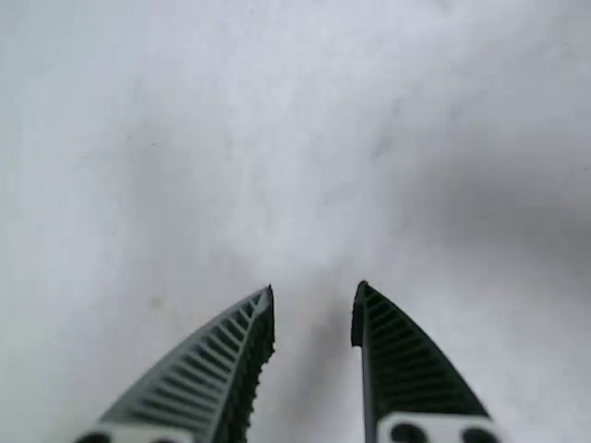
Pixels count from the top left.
the spot at pixel [111, 61] depth estimate - 0.186 m
3D dist the spot at pixel [26, 237] to the spot at pixel [523, 172] - 0.195 m
the spot at pixel [517, 347] vs the spot at pixel [359, 199] nearer - the spot at pixel [517, 347]
the spot at pixel [523, 172] camera range - 0.132 m
the spot at pixel [26, 237] camera range - 0.180 m
proximity winner the spot at pixel [386, 429] vs the spot at pixel [280, 185] - the spot at pixel [386, 429]
